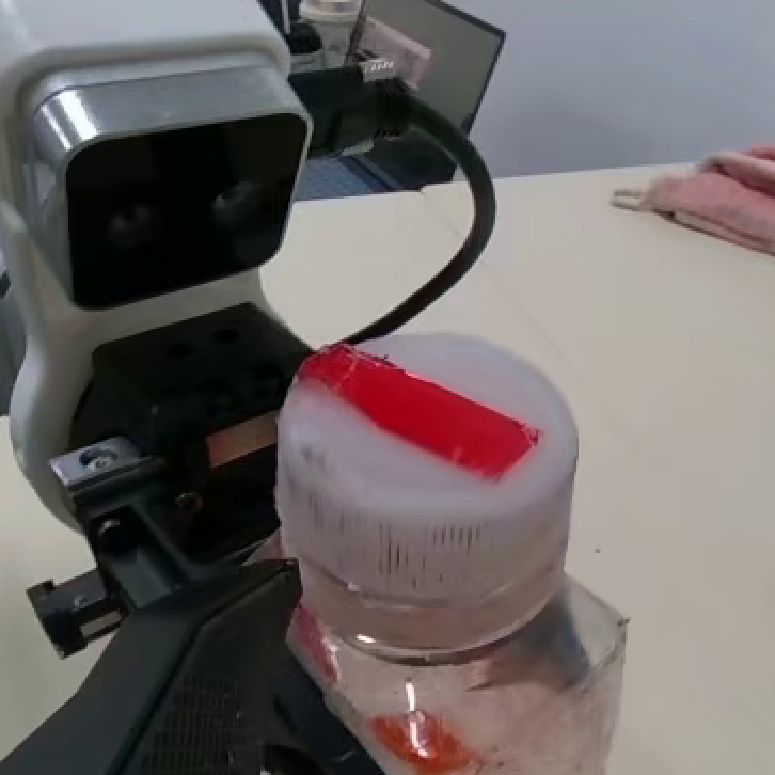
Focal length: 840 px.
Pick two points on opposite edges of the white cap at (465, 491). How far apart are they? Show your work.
True size ≈ 4.2 cm
Opposite edges: (278, 491), (571, 491)
Size in the image = 571 - 278 = 293 px
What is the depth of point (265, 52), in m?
0.140
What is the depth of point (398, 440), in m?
0.112
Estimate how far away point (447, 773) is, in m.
0.124
